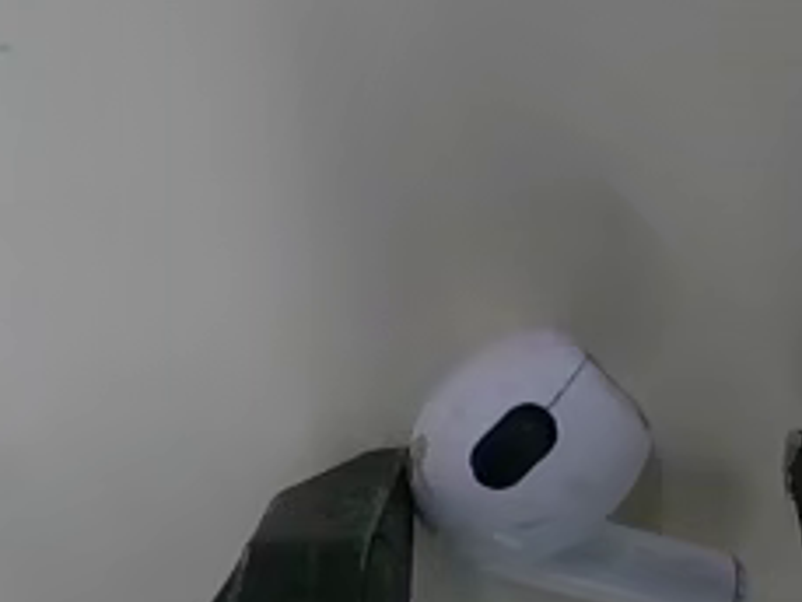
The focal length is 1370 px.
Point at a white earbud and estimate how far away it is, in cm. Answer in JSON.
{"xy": [530, 449], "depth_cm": 9.4}
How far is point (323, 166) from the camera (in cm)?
9.4
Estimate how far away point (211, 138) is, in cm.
9.4
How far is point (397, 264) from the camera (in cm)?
9.7
